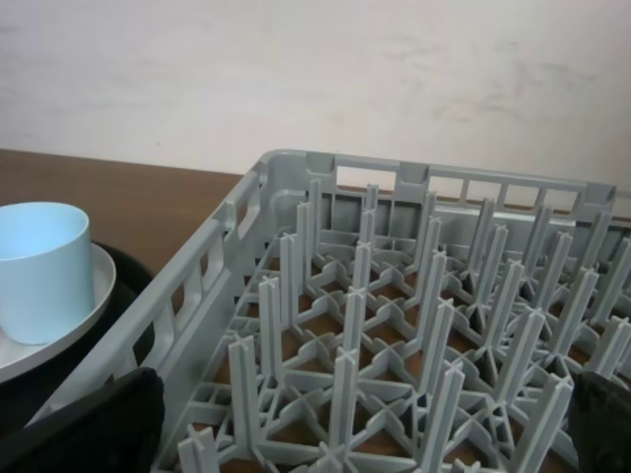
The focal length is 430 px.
The sideways correction needed to align the end effector with the pale round plate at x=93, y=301 is 21 cm to the left.
The light blue cup appears at a camera distance of 27 cm.
